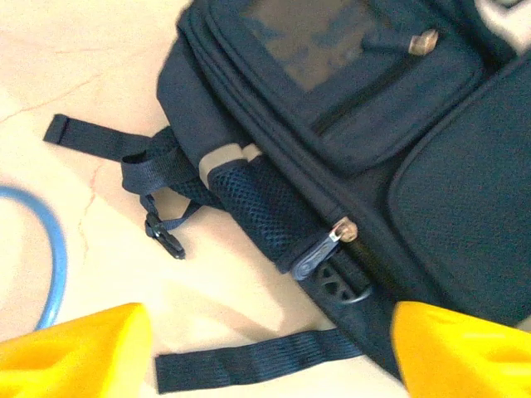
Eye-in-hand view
- Which way along the left-right axis of the frame is the hand from the large dark navy cloth backpack at 357,130?
- left
- In the frame, are the gripper jaws left or right of the zip at 417,46?
- left
- Down or up in the image: which way moves the gripper toward the zip at 417,46?
- up
- Judging by the image, which way, down or up, should the zip at 417,46 go to reach the large dark navy cloth backpack at 357,130?
- down
